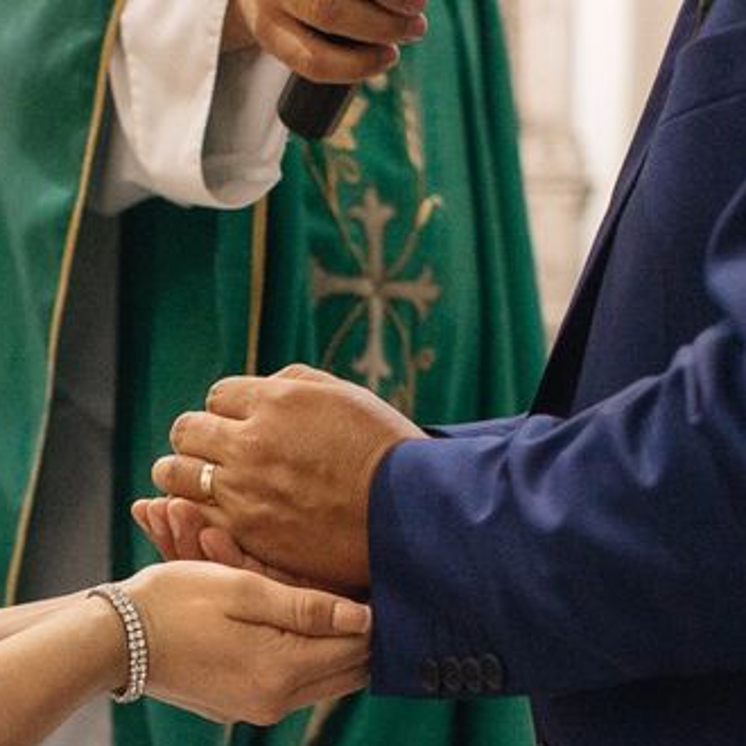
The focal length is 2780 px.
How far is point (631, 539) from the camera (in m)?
1.23
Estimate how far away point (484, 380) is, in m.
1.99
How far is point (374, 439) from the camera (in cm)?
136.0
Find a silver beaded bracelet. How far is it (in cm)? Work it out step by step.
Pixel: (132, 638)
Edges: (116, 584), (141, 697)
Span in pixels = √((141 - 116)² + (697 - 584)²) = 116 px
Actual span ≈ 5.8 cm
Distance = focal length × actual span / span in pixels = 2780 × 5.8 / 116 = 139.0 cm
